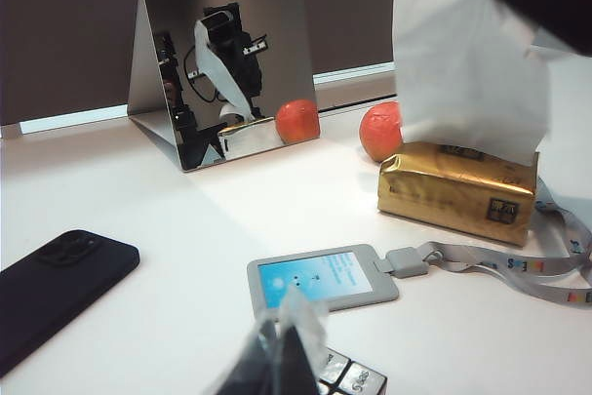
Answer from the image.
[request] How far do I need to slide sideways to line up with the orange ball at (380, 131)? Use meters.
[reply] right by 0.075
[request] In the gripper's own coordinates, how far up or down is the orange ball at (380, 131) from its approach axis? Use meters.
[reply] down by 0.136
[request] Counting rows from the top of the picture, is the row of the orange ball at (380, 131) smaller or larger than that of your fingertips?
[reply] smaller
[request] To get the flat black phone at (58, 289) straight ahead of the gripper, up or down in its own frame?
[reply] down
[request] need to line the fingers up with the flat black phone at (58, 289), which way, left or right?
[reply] left
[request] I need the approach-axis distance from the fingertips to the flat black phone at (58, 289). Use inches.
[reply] 6.7
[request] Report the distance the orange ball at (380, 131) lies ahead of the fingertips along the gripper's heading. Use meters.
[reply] 0.397
